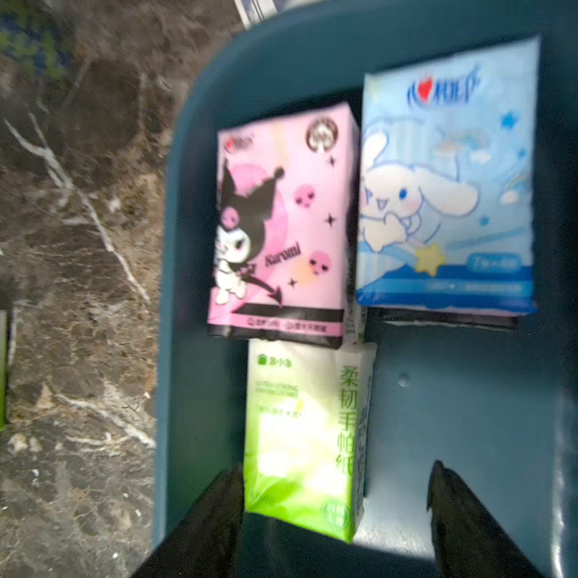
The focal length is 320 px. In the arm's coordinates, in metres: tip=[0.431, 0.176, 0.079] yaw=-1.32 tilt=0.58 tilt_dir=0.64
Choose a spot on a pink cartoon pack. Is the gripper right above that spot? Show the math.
Pink cartoon pack: pixel (280, 225)
Where the gripper would land: (355, 440)
Gap right in the picture ~ -0.020 m
Gap up in the picture ~ 0.074 m
Picture right, in the arm's axes = (cos(yaw), sin(yaw)) = (cos(-1.32), sin(-1.32)) = (0.248, -0.969)
Picture up, in the arm's axes = (-sin(yaw), cos(yaw)) = (0.969, 0.248)
Move = gap right * picture right + gap up * picture up = -0.020 * (0.248, -0.969) + 0.074 * (0.969, 0.248) = (0.067, 0.038) m
Goal = tip + move = (0.431, 0.176) + (0.067, 0.038) = (0.498, 0.214) m
Length of the move = sqrt(0.067**2 + 0.038**2) = 0.077 m
Lined up (within 0.02 m)? 0.077 >= 0.02, so no
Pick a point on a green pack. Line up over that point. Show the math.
Green pack: pixel (304, 430)
Where the gripper would land: (355, 440)
Gap right in the picture ~ -0.021 m
Gap up in the picture ~ 0.002 m
Picture right, in the arm's axes = (cos(yaw), sin(yaw)) = (cos(-1.32), sin(-1.32)) = (0.248, -0.969)
Picture up, in the arm's axes = (-sin(yaw), cos(yaw)) = (0.969, 0.248)
Move = gap right * picture right + gap up * picture up = -0.021 * (0.248, -0.969) + 0.002 * (0.969, 0.248) = (-0.003, 0.021) m
Goal = tip + move = (0.431, 0.176) + (-0.003, 0.021) = (0.428, 0.197) m
Length of the move = sqrt((-0.003)**2 + 0.021**2) = 0.021 m
Lined up before the move (within 0.02 m)? 0.021 >= 0.02, so no
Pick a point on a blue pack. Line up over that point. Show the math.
Blue pack: pixel (444, 190)
Where the gripper would land: (355, 440)
Gap right in the picture ~ 0.032 m
Gap up in the picture ~ 0.082 m
Picture right, in the arm's axes = (cos(yaw), sin(yaw)) = (cos(-1.32), sin(-1.32)) = (0.248, -0.969)
Picture up, in the arm's axes = (-sin(yaw), cos(yaw)) = (0.969, 0.248)
Move = gap right * picture right + gap up * picture up = 0.032 * (0.248, -0.969) + 0.082 * (0.969, 0.248) = (0.087, -0.011) m
Goal = tip + move = (0.431, 0.176) + (0.087, -0.011) = (0.518, 0.165) m
Length of the move = sqrt(0.087**2 + (-0.011)**2) = 0.088 m
Lined up before the move (within 0.02 m)? 0.088 >= 0.02, so no
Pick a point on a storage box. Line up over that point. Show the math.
Storage box: pixel (474, 425)
Where the gripper would land: (355, 440)
Gap right in the picture ~ 0.050 m
Gap up in the picture ~ 0.001 m
Picture right, in the arm's axes = (cos(yaw), sin(yaw)) = (cos(-1.32), sin(-1.32)) = (0.248, -0.969)
Picture up, in the arm's axes = (-sin(yaw), cos(yaw)) = (0.969, 0.248)
Move = gap right * picture right + gap up * picture up = 0.050 * (0.248, -0.969) + 0.001 * (0.969, 0.248) = (0.013, -0.048) m
Goal = tip + move = (0.431, 0.176) + (0.013, -0.048) = (0.444, 0.128) m
Length of the move = sqrt(0.013**2 + (-0.048)**2) = 0.050 m
Lined up before the move (within 0.02 m)? 0.050 >= 0.02, so no
